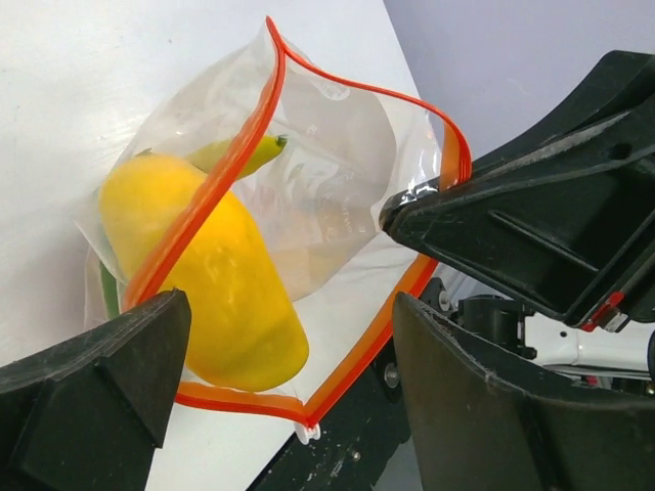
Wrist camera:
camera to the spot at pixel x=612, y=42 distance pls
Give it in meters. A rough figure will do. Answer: About 0.59 meters.
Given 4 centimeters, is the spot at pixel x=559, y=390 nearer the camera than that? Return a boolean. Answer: False
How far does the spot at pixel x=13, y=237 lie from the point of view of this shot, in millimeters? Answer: About 285 millimeters.
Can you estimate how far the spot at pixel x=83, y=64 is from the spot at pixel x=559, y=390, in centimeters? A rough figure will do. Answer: About 38 centimeters.
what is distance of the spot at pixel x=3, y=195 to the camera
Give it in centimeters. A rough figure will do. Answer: About 28 centimeters.
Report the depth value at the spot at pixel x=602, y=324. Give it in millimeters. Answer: About 176 millimeters.
